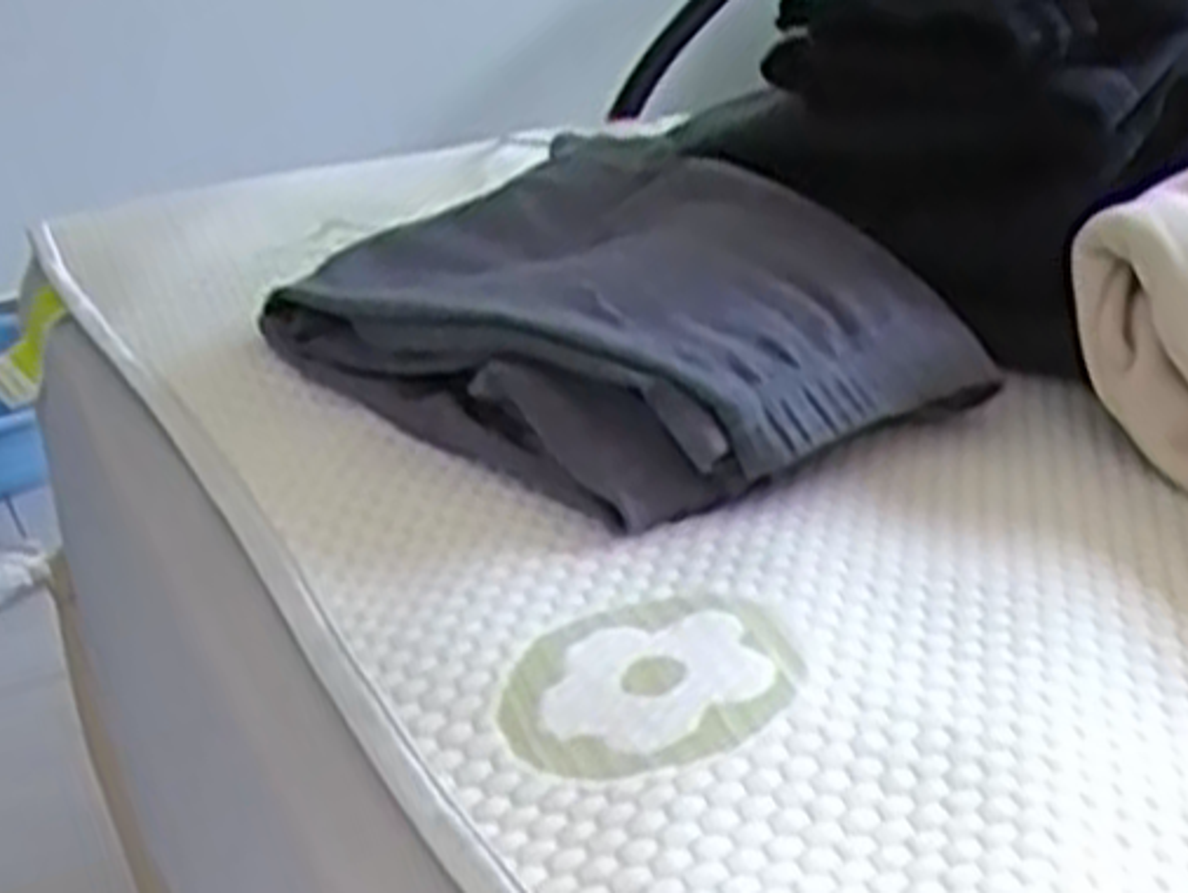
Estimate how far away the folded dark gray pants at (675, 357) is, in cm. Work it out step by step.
Opposite edges: (260, 320), (998, 384)
True span ~ 32.7 cm
Span in the image = sqrt((998 - 260)**2 + (384 - 320)**2) = 741 px
Focal length ~ 1680 px
Distance from the camera = focal length * true span / span in the image = 1680 * 32.7 / 741 = 74.1 cm
